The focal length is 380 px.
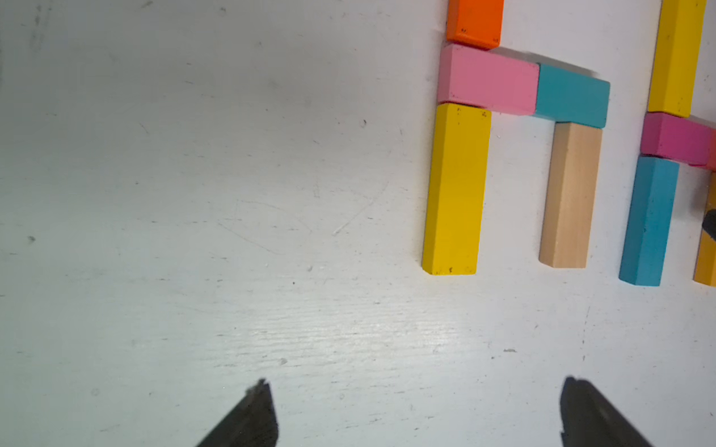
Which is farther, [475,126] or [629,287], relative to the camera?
[629,287]

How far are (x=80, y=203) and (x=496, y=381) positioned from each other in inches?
9.47

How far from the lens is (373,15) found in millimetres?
191

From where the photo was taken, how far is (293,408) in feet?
0.721

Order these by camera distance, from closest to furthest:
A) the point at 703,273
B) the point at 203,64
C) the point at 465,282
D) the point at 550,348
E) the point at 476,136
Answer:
1. the point at 203,64
2. the point at 476,136
3. the point at 465,282
4. the point at 550,348
5. the point at 703,273

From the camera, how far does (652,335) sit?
11.09 inches

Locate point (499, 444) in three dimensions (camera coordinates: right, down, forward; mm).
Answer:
(97, 140, 259)

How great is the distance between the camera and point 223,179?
19.1 cm

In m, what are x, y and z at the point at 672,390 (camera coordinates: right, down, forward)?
(0.270, 0.136, 0.298)

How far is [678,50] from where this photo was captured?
22.9 centimetres

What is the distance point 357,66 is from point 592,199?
0.558ft

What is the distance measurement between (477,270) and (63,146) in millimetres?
208

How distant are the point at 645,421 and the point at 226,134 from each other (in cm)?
37.1

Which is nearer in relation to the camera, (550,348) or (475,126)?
(475,126)

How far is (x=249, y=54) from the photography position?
0.601 ft

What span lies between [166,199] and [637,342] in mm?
334

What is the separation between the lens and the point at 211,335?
0.667 ft

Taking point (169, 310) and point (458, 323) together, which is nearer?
point (169, 310)

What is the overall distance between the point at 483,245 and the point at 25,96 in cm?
22.2

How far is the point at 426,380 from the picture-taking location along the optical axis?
23.6 centimetres

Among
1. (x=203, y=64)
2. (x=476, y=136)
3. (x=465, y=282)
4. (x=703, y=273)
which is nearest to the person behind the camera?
(x=203, y=64)

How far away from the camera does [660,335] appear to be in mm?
284

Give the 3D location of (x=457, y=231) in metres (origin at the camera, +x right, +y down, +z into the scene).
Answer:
(0.056, 0.004, 0.209)
